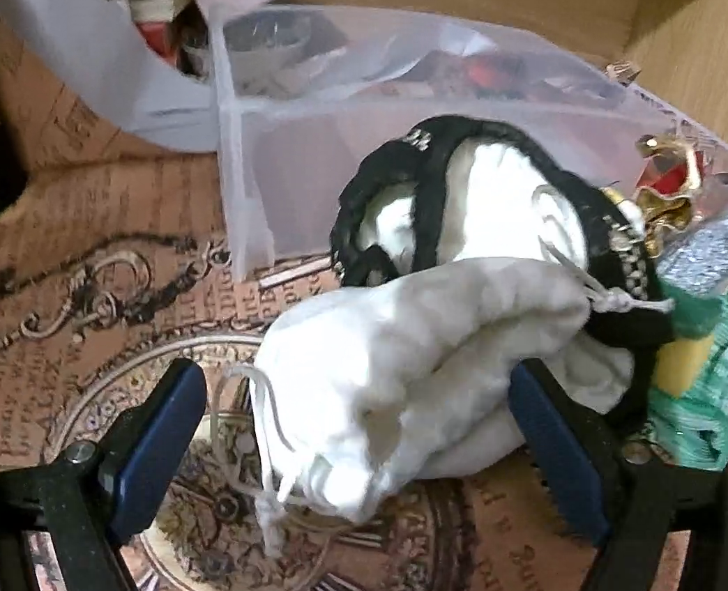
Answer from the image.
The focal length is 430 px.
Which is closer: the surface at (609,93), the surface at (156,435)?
Comparing how far the surface at (609,93) and the surface at (156,435) are from the camera, the nearer is the surface at (156,435).
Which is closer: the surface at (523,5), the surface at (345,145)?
Comparing how far the surface at (523,5) and the surface at (345,145) are from the camera, the nearer is the surface at (345,145).
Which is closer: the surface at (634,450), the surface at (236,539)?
Comparing how far the surface at (634,450) and the surface at (236,539) are from the camera, the nearer is the surface at (634,450).
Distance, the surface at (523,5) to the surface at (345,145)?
The Euclidean distance from the surface at (523,5) to the surface at (345,145) measures 38.3 cm.
